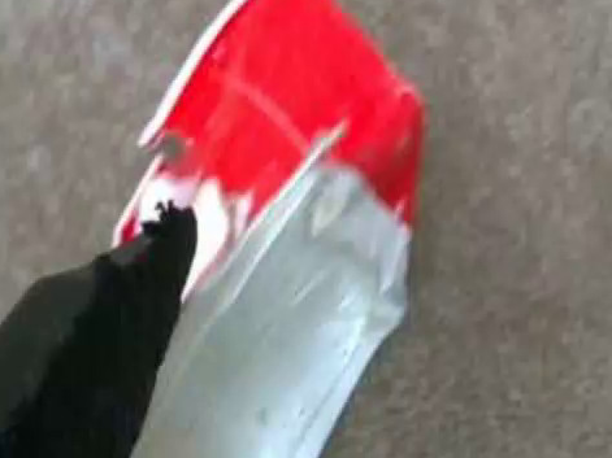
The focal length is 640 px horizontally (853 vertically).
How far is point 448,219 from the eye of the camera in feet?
0.634

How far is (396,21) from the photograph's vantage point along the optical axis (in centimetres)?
20.7

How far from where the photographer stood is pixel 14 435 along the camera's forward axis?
77 mm

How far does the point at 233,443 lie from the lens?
0.533 feet

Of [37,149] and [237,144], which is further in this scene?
[37,149]

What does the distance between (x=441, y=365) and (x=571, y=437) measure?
4.1 centimetres

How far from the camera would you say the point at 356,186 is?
16.4 cm

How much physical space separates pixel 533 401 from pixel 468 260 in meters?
0.037

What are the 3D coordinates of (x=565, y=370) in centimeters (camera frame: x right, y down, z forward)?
(7.8, 3.2, 18.0)

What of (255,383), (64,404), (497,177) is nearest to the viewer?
(64,404)

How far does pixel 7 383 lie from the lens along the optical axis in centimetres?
8.3

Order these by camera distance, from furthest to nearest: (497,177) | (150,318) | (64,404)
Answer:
(497,177) → (150,318) → (64,404)

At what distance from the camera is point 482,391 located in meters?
0.182

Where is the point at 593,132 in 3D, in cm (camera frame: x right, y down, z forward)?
(9.2, -2.3, 19.3)

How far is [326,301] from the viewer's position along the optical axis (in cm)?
16.7

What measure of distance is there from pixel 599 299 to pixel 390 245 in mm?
68

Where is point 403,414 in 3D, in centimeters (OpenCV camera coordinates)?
(2.9, 4.1, 18.4)

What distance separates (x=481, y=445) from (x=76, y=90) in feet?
0.498

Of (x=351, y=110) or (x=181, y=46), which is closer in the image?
(x=351, y=110)

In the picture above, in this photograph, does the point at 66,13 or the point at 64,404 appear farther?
the point at 66,13

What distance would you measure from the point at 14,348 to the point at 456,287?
0.130 m

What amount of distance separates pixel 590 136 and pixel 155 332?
0.145 m

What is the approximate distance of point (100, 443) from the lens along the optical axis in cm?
9.6
